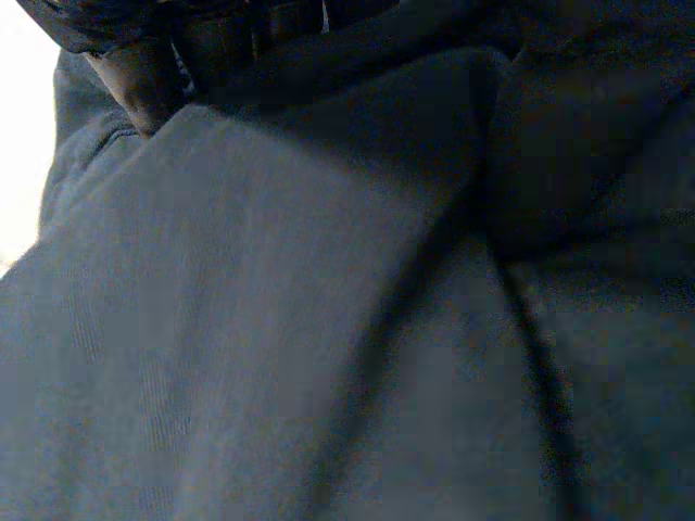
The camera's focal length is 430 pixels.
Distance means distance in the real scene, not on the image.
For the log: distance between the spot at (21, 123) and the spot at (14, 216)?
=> 9.0 centimetres
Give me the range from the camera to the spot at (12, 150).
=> 39.8 centimetres
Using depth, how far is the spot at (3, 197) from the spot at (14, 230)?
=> 3.3 centimetres
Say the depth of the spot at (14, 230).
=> 41.7 centimetres
